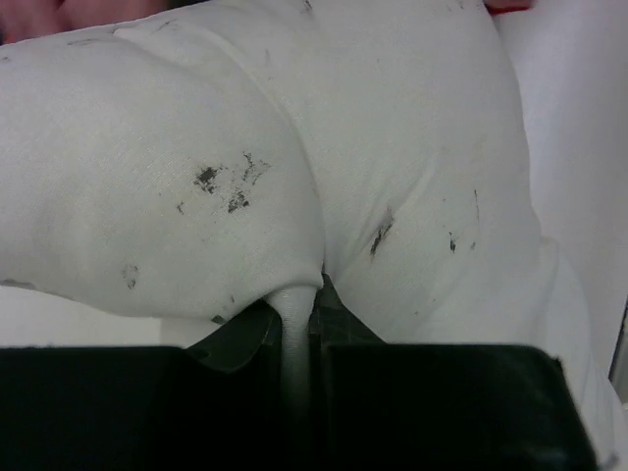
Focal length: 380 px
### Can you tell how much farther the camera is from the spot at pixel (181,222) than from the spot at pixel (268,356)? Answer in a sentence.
How much farther the spot at pixel (181,222) is than the spot at pixel (268,356) from the camera: 0.025 meters.

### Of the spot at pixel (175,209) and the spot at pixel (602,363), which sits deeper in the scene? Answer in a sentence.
Of the spot at pixel (175,209) and the spot at pixel (602,363), the more distant from the viewpoint is the spot at pixel (602,363).

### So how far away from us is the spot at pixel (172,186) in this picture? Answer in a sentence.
The spot at pixel (172,186) has a depth from the camera of 0.102 meters.

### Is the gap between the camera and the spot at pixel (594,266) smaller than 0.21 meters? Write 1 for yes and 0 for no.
0

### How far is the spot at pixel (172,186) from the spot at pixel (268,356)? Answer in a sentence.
The estimated distance from the spot at pixel (268,356) to the spot at pixel (172,186) is 0.053 meters.

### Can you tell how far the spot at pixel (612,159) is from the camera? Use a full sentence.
The distance between the camera and the spot at pixel (612,159) comes out to 0.323 meters.

